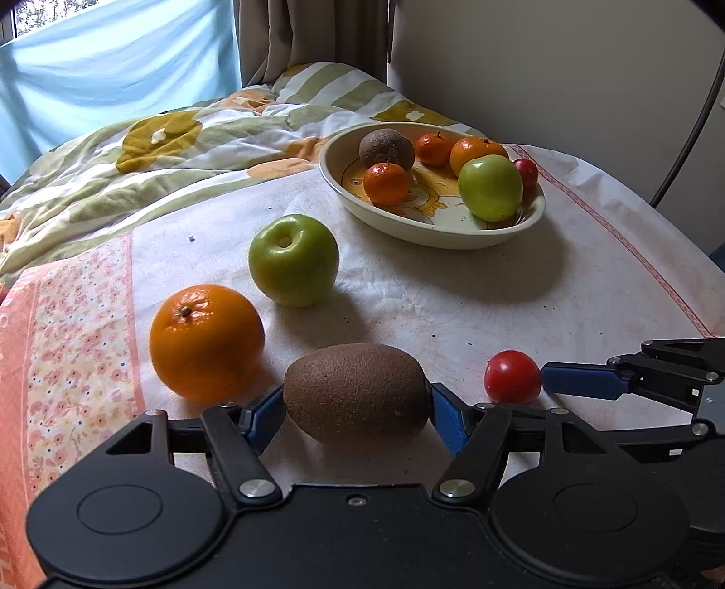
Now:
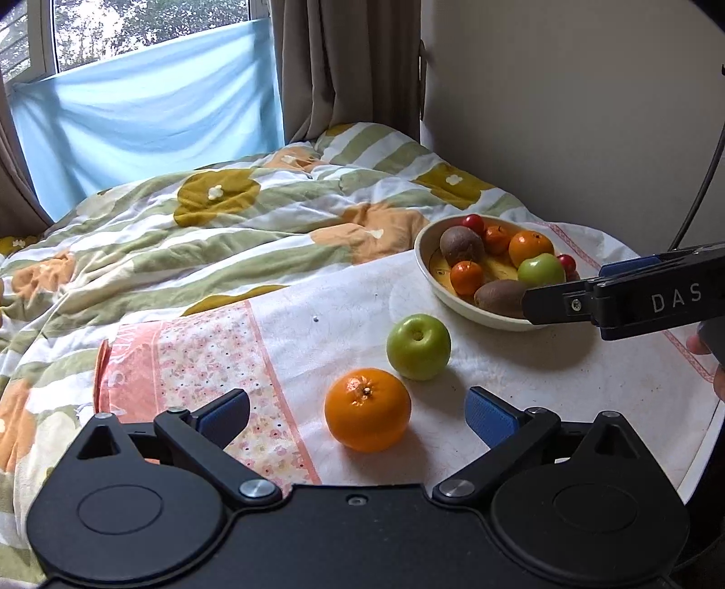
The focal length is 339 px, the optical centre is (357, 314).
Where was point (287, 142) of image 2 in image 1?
[243, 86]
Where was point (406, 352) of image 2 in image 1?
[268, 264]
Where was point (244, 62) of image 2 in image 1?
[202, 9]
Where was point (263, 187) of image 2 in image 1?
[205, 126]
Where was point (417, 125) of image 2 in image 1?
[384, 69]
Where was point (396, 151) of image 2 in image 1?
[355, 89]
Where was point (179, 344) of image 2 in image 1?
[57, 279]
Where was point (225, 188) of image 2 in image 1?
[169, 131]
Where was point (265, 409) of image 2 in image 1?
[113, 345]
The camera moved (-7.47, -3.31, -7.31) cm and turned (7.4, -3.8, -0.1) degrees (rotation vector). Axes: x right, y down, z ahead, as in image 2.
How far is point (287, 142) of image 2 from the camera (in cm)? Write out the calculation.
Match in image 1: (243, 86)
Lens distortion: too large to triangulate
Estimated depth ≈ 125.1 cm
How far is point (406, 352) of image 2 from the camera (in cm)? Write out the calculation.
Match in image 1: (268, 264)
Lens distortion: small
Corrected for the turn = (268, 264) rotated by (-7.4, 3.8, 0.1) degrees = (293, 308)
Shift in x = 293 - 406 = -113 px
Pixels from centre = 293 - 357 = -64 px
Depth = (focal length * move right - pixels from centre * move ahead) / shift = (339 * (-7.47) - (-64) * (-7.31)) / (-113) = (-2532.33 - 467.84) / (-113) = -3000.17 / (-113) = 26.6 cm
